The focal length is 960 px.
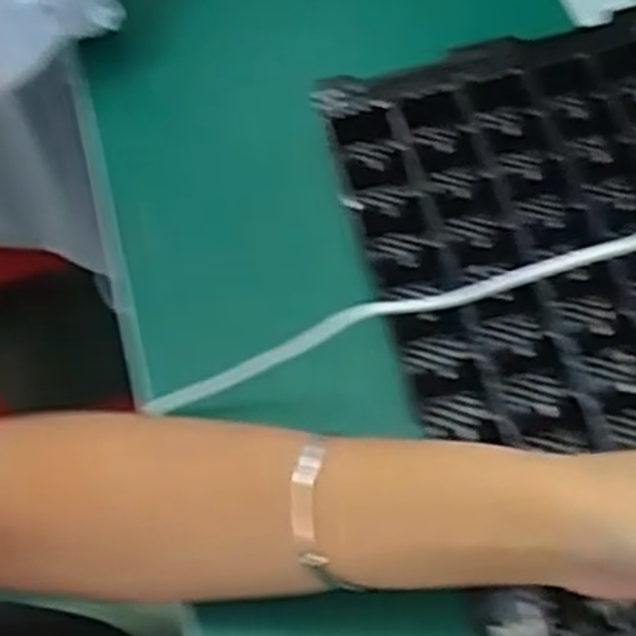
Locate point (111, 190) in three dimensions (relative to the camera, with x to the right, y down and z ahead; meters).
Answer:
(-0.144, -0.091, 0.712)

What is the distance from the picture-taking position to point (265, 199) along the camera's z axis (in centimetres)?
71.9

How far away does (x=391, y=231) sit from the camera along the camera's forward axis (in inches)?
19.52

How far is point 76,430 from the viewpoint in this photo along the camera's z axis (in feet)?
1.313

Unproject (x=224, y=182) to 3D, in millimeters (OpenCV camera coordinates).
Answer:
(-66, -99, 715)

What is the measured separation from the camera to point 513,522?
1.081ft

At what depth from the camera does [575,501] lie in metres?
0.321

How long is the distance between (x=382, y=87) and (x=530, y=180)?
9.6cm

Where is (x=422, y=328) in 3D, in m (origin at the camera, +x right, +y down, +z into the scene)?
(0.052, 0.005, 0.462)

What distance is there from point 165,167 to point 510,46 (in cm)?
28.8

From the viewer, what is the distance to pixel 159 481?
375 millimetres

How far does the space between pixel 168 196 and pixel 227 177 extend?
4.4cm

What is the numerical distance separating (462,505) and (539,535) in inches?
1.16

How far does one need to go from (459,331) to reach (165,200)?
12.85 inches

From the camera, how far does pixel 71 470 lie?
38.5 centimetres

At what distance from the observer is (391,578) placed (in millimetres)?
364

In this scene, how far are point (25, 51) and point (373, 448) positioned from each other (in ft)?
1.037

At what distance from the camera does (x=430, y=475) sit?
0.350 meters
